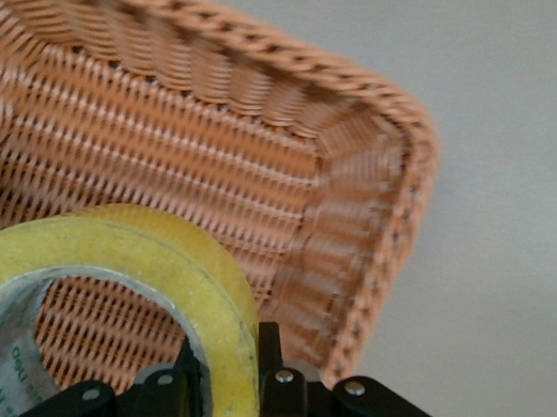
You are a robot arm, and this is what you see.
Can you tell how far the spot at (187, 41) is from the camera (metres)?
Somewhere near 0.188 metres.
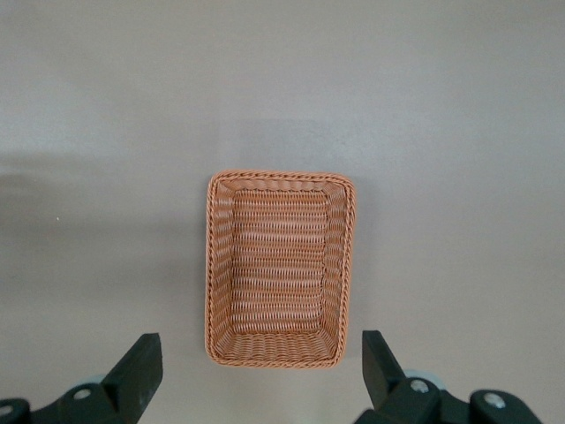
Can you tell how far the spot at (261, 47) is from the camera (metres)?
Somewhere near 0.584 metres.
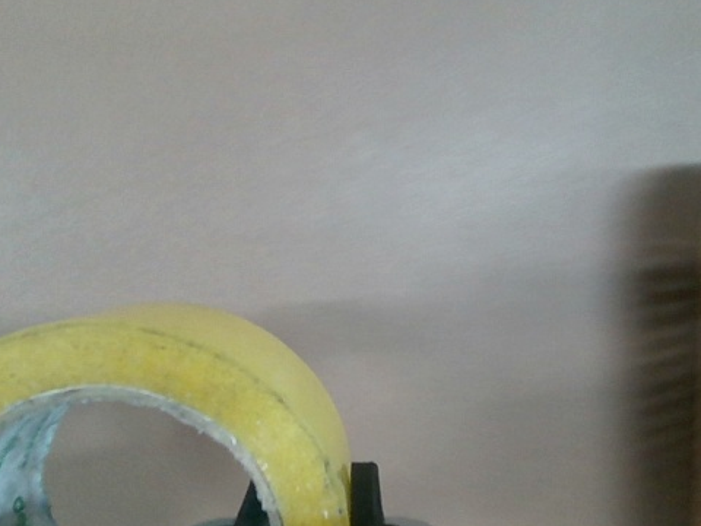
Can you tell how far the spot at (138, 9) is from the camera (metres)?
Somewhere near 0.240 metres.
